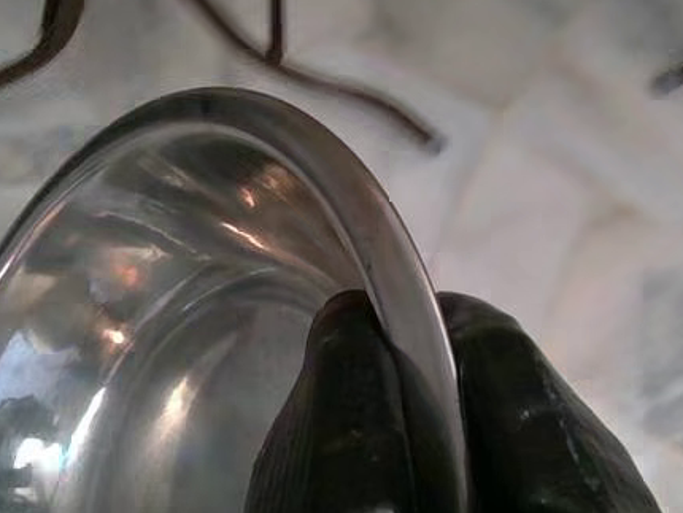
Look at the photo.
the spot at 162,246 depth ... 0.162 m
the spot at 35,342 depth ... 0.174 m
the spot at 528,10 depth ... 0.911 m
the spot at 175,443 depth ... 0.165 m
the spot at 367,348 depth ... 0.073 m
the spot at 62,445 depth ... 0.175 m
